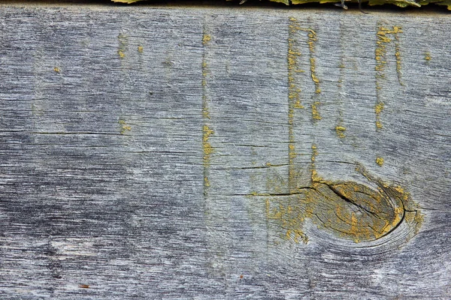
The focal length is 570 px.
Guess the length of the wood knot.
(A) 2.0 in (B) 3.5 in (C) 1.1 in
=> A
